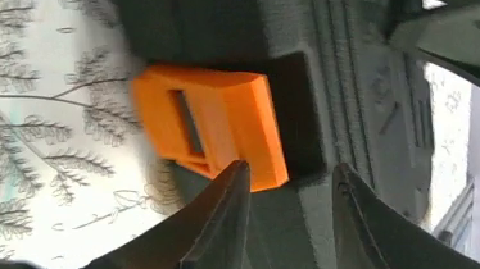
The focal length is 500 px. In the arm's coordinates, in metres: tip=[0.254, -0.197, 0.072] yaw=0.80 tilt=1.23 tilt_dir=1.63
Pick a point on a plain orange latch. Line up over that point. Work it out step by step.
Plain orange latch: pixel (208, 119)
Spot straight below the gripper: (270, 167)
Error right in the picture ≈ -0.008 m
Error up in the picture ≈ 0.014 m
Picture right, in the arm's axes = (cos(yaw), sin(yaw)) = (cos(0.80), sin(0.80)) = (0.697, 0.717)
Picture up, in the arm's axes = (-sin(yaw), cos(yaw)) = (-0.717, 0.697)
Move = error right × picture right + error up × picture up = -0.008 × (0.697, 0.717) + 0.014 × (-0.717, 0.697) = (-0.016, 0.004) m
Target = tip + move = (0.254, -0.197) + (-0.016, 0.004) = (0.238, -0.193) m
Distance to move = √((-0.016)² + 0.004²) = 0.016 m
Already lined up (within 0.02 m)? 0.016 < 0.02, so yes
